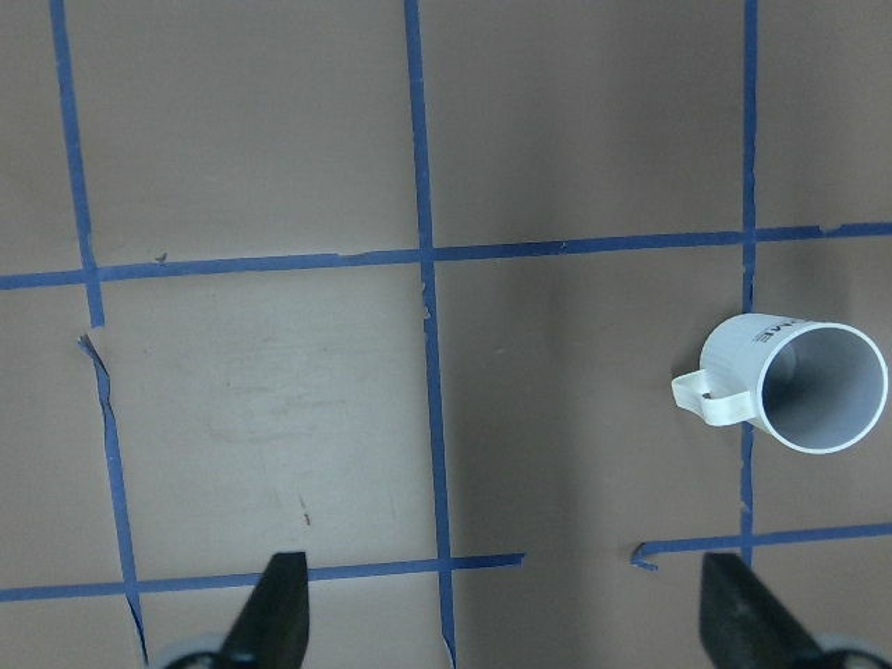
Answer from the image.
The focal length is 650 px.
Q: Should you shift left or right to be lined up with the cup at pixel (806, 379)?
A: right
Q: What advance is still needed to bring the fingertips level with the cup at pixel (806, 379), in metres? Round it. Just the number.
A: 0.31
